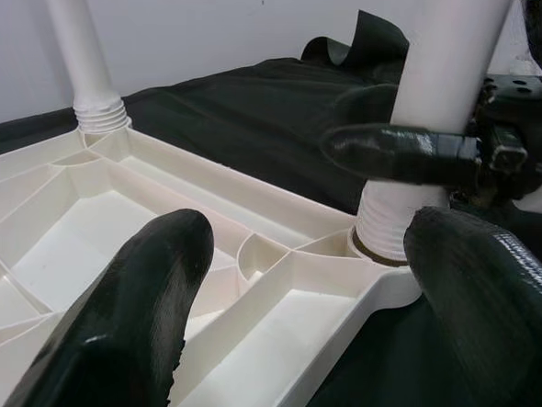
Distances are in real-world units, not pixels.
The Euclidean distance from pixel (x=95, y=96) to pixel (x=331, y=194) measures 25.4 cm.
When pixel (x=346, y=335) and pixel (x=95, y=96) are compared by camera distance, the farther is pixel (x=95, y=96).
By my estimate, pixel (x=508, y=159) is 17.5 cm from the camera.
Comparing pixel (x=237, y=229) with pixel (x=331, y=194), the object at greater depth is pixel (x=331, y=194).
